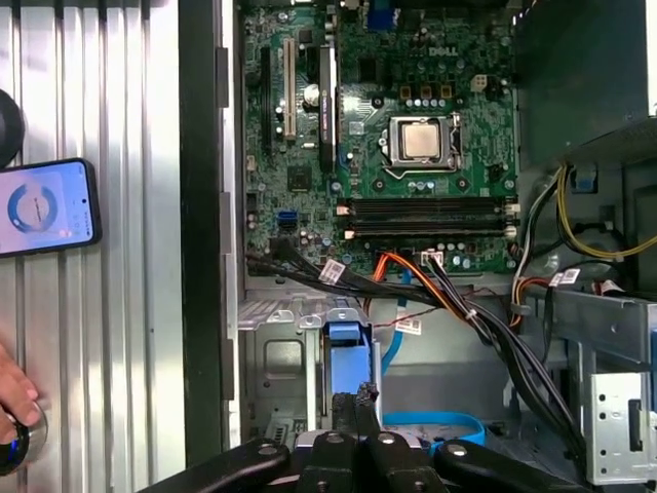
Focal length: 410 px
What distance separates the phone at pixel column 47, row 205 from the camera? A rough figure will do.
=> 361 millimetres
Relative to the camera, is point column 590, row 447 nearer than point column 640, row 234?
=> yes
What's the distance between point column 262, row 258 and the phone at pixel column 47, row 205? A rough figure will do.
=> 207 millimetres
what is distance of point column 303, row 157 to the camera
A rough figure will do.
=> 362 millimetres
